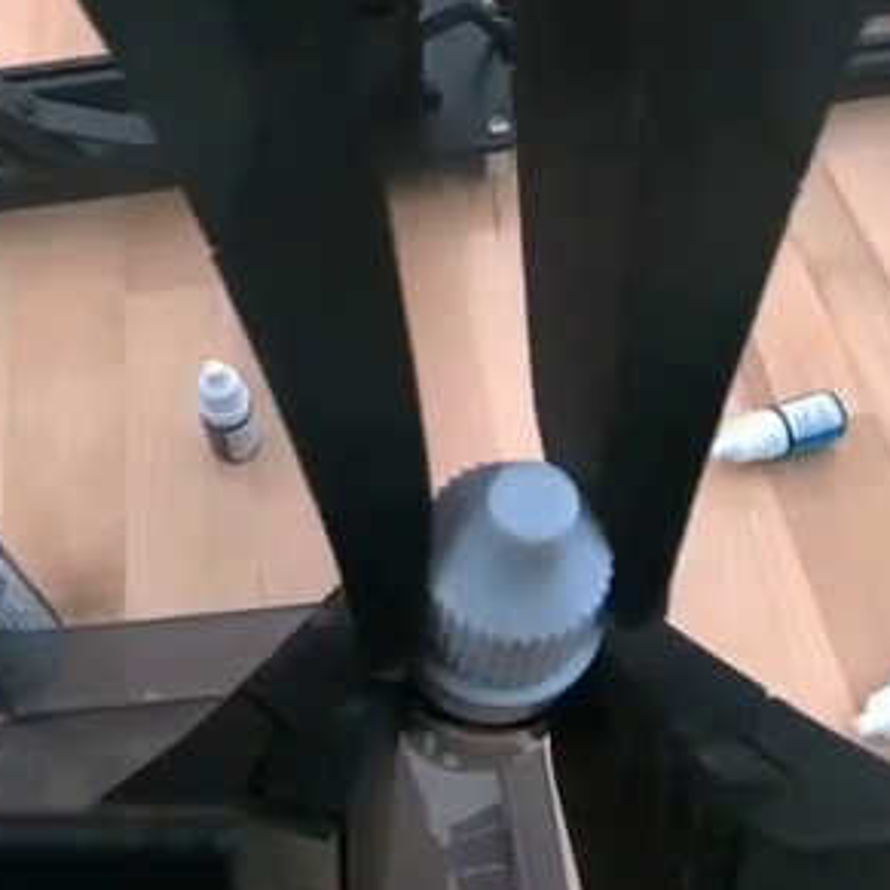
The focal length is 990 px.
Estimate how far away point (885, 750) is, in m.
0.31
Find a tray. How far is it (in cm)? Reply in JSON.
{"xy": [4, 689], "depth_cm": 31.7}
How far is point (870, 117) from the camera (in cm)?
45.1
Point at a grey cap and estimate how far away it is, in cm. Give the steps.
Pixel: (512, 552)
Edge pixels: (429, 581), (602, 601)
Span in pixels = √((602 - 429)² + (601 - 581)²) = 174 px
Real span ≈ 1.3 cm
Distance from the camera = focal length × real span / span in pixels = 990 × 1.3 / 174 = 7.4 cm
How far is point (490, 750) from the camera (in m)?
0.09
